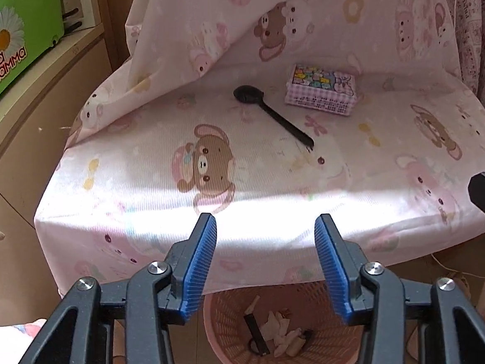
* **small pink checked box position in the image:** (322, 89)
* **black plastic spoon (x, y):** (249, 95)
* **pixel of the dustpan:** No dustpan in view.
